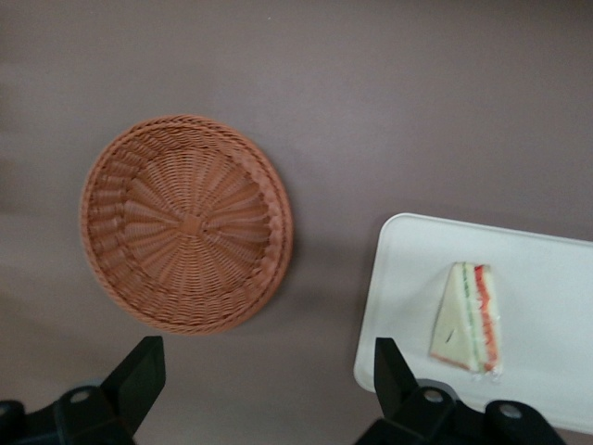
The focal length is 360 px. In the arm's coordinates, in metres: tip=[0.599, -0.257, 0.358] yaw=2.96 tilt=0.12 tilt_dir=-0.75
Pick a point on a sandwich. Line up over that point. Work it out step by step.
Sandwich: at (468, 318)
Spot straight below the gripper: (314, 238)
Error right in the picture ≈ 0.194 m
Error up in the picture ≈ -0.091 m
Picture right, in the arm's axes = (cos(yaw), sin(yaw)) = (cos(2.96), sin(2.96)) = (-0.984, 0.181)
Picture up, in the arm's axes = (-sin(yaw), cos(yaw)) = (-0.181, -0.984)
Move = error right * picture right + error up * picture up = 0.194 * (-0.984, 0.181) + (-0.091) * (-0.181, -0.984) = (-0.174, 0.125) m
Target = tip + move = (0.599, -0.257) + (-0.174, 0.125) = (0.425, -0.132) m
Length of the move = sqrt((-0.174)^2 + 0.125^2) = 0.214 m
Lined up to begin with (within 0.02 m)? 0.214 >= 0.02, so no
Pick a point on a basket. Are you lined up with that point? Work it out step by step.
Basket: at (186, 223)
Spot straight below the gripper: (314, 238)
Error right in the picture ≈ -0.180 m
Error up in the picture ≈ 0.023 m
Picture right, in the arm's axes = (cos(yaw), sin(yaw)) = (cos(2.96), sin(2.96)) = (-0.984, 0.181)
Picture up, in the arm's axes = (-sin(yaw), cos(yaw)) = (-0.181, -0.984)
Move = error right * picture right + error up * picture up = -0.180 * (-0.984, 0.181) + 0.023 * (-0.181, -0.984) = (0.173, -0.055) m
Target = tip + move = (0.599, -0.257) + (0.173, -0.055) = (0.772, -0.312) m
Length of the move = sqrt(0.173^2 + (-0.055)^2) = 0.182 m
Lined up (within 0.02 m)? 0.182 >= 0.02, so no
